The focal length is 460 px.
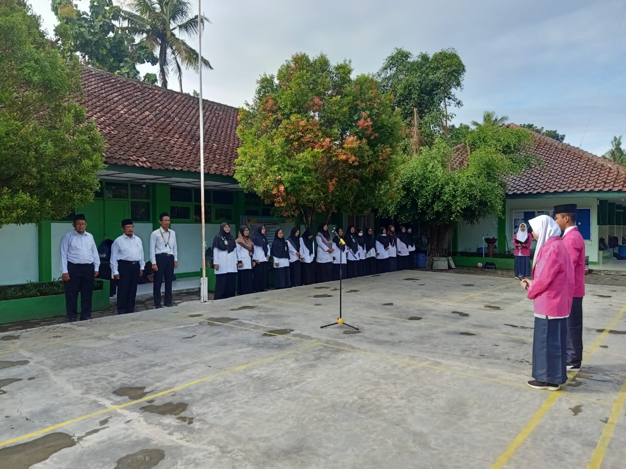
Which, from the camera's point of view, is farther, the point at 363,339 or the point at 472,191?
the point at 472,191

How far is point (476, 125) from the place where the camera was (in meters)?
15.7

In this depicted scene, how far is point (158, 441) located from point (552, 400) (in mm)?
3391

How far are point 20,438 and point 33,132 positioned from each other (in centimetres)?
468

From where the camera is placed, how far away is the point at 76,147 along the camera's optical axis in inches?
281

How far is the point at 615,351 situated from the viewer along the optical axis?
5809mm

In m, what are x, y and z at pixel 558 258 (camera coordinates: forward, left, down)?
(4.41, -2.33, 0.23)

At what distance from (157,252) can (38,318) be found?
2.30 meters

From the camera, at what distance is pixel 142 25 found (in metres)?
26.6

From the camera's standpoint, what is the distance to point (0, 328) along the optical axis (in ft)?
24.3

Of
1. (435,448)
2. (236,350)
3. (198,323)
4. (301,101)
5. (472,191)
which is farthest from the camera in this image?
(472,191)

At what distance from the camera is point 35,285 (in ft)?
28.3

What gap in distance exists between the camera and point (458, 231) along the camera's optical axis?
19578 millimetres

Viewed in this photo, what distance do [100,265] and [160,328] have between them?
4.14 meters

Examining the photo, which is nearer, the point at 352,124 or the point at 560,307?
the point at 560,307

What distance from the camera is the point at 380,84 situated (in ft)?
75.5

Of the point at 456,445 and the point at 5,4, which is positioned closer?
the point at 456,445

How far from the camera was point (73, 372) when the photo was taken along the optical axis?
498cm

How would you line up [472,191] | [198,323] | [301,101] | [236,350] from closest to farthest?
[236,350] < [198,323] < [301,101] < [472,191]

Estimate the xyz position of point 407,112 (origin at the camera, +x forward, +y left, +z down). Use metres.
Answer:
(22.20, -4.50, -5.85)

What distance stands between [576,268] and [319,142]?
21.4 feet

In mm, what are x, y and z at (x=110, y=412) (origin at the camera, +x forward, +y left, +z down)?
(3936, 1716, 1505)

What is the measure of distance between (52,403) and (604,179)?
17.2 metres
